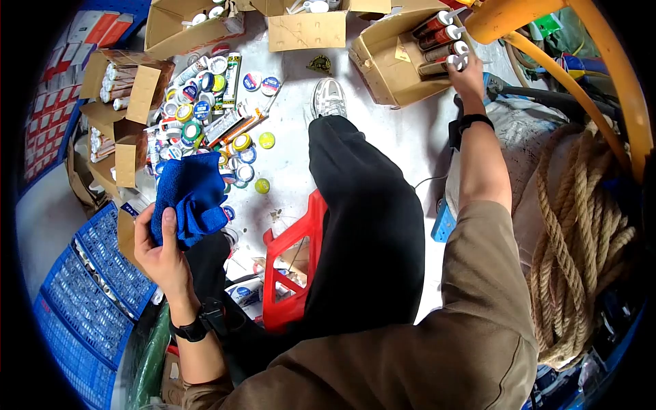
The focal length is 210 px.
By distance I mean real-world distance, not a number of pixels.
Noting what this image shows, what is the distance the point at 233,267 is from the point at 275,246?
42.2 cm

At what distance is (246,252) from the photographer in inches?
37.72

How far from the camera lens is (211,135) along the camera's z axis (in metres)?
0.61

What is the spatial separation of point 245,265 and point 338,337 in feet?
2.85

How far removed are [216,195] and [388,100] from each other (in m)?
0.45

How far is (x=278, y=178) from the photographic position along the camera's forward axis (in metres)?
0.80

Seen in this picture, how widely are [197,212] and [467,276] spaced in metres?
0.33

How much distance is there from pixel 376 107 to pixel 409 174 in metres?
0.30

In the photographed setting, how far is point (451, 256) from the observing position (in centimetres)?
23.6

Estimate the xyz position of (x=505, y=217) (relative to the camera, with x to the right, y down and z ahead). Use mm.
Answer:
(219, 20, 213)

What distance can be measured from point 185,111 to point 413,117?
0.83 m

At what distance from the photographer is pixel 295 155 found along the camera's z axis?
0.76m

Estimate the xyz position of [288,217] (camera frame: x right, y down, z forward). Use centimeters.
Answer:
(-21.6, 6.6, 87.9)

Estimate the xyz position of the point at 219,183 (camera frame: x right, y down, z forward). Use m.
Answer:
(-0.187, -0.029, 0.291)

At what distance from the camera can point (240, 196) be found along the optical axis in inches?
32.11

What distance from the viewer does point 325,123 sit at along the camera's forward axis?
47.7cm

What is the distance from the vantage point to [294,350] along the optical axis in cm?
26.6

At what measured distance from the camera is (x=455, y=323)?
6.07 inches
